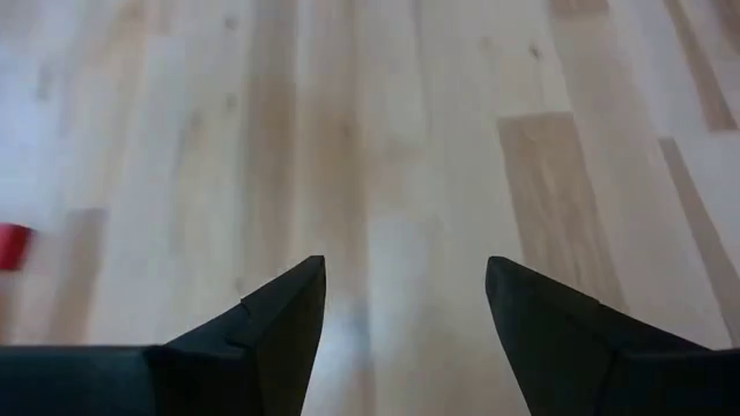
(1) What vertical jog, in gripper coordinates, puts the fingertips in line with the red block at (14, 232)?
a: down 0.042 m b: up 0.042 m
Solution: a
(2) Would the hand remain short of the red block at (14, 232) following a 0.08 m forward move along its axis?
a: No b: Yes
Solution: b
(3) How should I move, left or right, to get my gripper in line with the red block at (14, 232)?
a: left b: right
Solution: a
